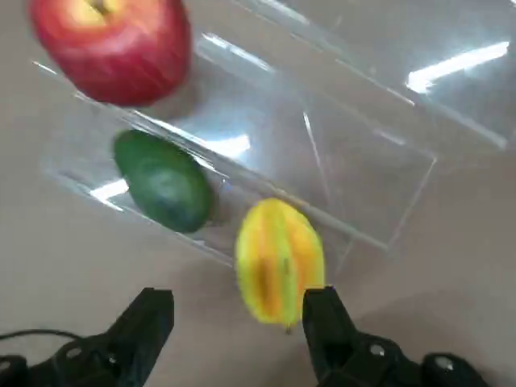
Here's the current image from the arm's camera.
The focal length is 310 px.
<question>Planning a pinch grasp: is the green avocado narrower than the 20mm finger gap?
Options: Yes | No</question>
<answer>No</answer>
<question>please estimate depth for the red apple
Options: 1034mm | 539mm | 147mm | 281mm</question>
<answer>147mm</answer>
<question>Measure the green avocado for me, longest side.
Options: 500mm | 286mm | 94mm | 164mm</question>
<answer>94mm</answer>
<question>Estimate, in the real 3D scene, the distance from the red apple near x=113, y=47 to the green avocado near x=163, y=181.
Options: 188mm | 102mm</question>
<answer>102mm</answer>
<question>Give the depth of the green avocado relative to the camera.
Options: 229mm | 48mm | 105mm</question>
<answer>229mm</answer>
